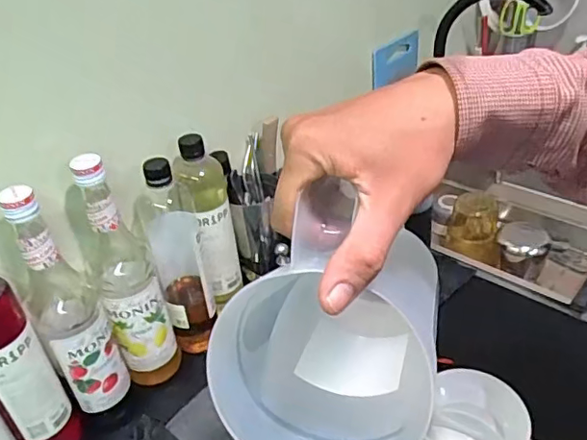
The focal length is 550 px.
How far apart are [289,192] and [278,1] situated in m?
1.179

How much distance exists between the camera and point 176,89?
1408mm

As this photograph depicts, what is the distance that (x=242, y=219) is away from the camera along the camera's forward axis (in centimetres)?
75.4

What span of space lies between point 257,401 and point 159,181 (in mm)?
341

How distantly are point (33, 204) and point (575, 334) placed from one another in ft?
2.284

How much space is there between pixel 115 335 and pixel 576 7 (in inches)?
44.32

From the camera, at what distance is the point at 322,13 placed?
140.3 cm

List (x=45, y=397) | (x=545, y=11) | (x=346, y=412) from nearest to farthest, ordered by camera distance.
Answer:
(x=346, y=412) < (x=45, y=397) < (x=545, y=11)

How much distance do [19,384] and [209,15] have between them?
1012mm

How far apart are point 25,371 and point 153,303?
152mm

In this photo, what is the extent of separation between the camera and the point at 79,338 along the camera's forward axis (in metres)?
0.586

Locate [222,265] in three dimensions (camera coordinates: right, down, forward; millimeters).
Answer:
(-95, 62, 743)

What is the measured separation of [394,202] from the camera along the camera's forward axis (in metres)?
0.278

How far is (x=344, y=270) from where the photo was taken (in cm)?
26.5

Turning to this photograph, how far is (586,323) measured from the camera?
75.2 centimetres

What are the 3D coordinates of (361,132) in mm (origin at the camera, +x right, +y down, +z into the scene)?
(35, -45, 283)

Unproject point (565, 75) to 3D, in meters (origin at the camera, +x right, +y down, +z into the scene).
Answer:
(0.151, -0.080, 0.306)

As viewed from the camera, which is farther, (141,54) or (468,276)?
(141,54)

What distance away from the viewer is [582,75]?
0.303m

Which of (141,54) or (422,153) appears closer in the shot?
(422,153)

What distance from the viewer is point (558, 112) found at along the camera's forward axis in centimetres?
30.3

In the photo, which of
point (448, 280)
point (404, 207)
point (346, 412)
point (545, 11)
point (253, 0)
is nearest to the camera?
point (404, 207)

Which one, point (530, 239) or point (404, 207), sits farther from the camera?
point (530, 239)
